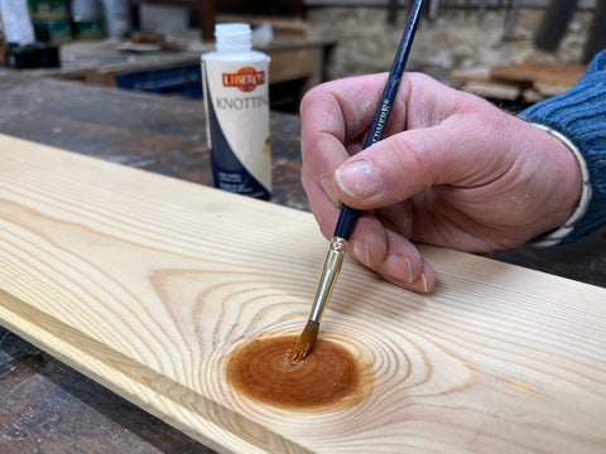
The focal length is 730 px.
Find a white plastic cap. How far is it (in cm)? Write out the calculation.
Position in the image: (232, 37)
Opposite edges: (215, 35), (250, 38)
Size in pixels = sqrt((250 - 215)^2 + (38 - 35)^2) = 35 px
Actual size ≈ 2.7 cm
Depth = focal length * actual size / size in pixels = 730 * 2.7 / 35 = 56.3 cm
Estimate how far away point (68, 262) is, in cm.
50.2
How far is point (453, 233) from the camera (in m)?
0.548
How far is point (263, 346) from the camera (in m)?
0.459
